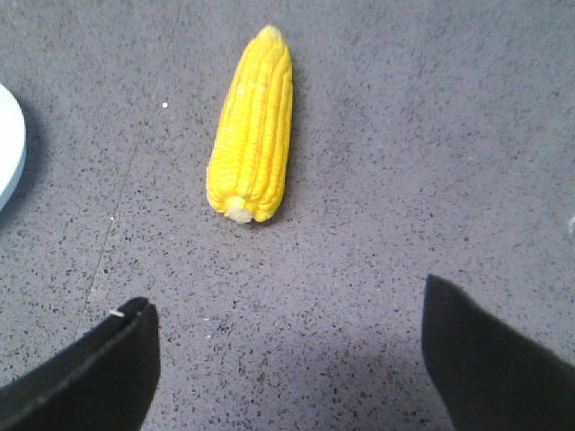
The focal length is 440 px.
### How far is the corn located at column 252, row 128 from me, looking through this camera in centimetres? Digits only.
29

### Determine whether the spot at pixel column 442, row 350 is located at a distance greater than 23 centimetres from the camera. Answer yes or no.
no

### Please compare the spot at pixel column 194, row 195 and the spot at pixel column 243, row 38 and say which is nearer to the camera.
spot at pixel column 194, row 195

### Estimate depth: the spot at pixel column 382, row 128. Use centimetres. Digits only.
35

